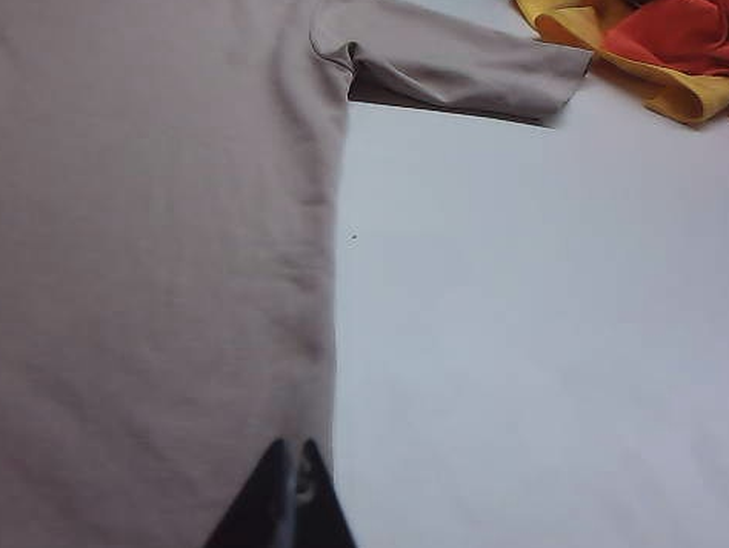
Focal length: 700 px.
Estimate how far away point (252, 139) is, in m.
0.402
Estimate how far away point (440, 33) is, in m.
0.599
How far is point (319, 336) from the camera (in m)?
0.288
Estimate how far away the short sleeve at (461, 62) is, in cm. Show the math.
Physical span ≈ 21.2 cm
Edges: (314, 16), (569, 96)
Span in the image = √((569 - 314)² + (96 - 16)²) = 267 px
Distance from the camera = focal length × physical span / span in the image = 700 × 21.2 / 267 = 55.6 cm
